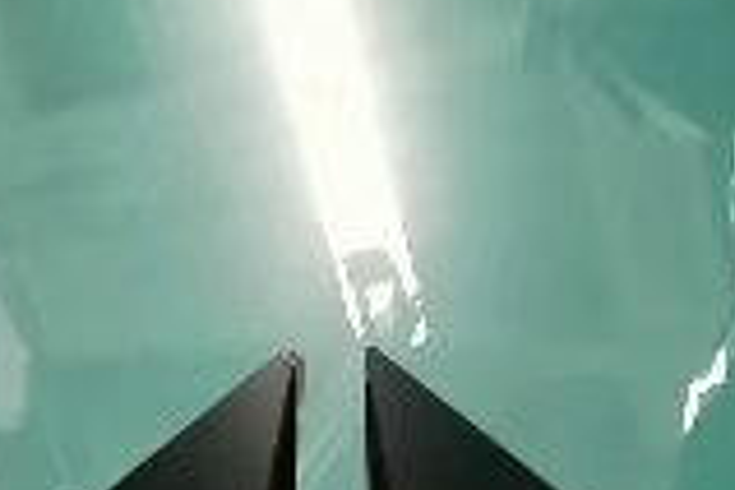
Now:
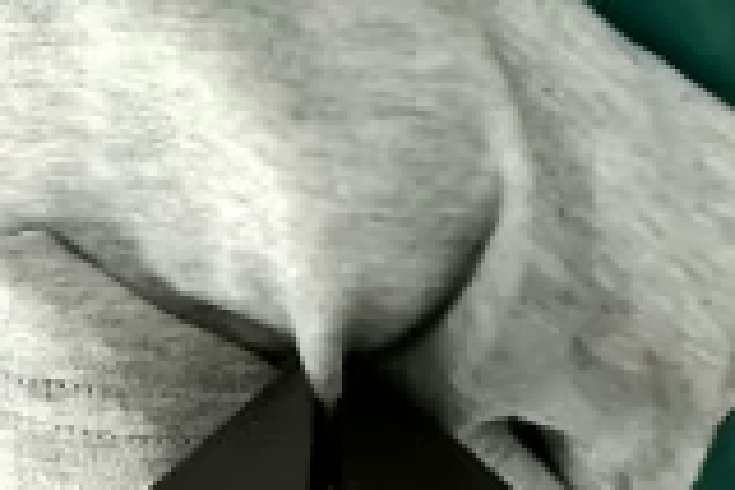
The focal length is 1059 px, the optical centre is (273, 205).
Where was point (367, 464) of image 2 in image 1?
on the gripper
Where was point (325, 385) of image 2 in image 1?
moved
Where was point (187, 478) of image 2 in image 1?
on the gripper
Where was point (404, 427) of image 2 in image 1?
on the gripper
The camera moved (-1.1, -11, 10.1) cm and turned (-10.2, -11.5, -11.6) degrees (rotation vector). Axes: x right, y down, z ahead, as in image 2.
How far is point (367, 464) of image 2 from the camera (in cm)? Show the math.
In image 1: it moves with the camera, so can't triangulate
Estimated depth ≈ 14.9 cm
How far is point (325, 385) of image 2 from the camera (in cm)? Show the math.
In image 1: it moved, so can't triangulate
Estimated depth ≈ 17.8 cm
